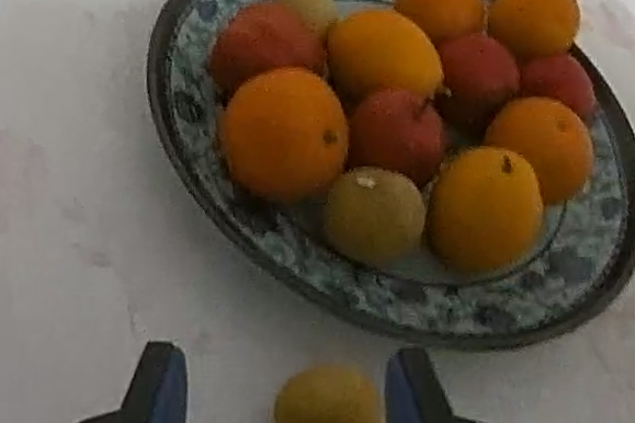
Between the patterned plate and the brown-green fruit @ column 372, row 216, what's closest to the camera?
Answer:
the brown-green fruit
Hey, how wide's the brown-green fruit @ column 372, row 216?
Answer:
around 0.027 metres
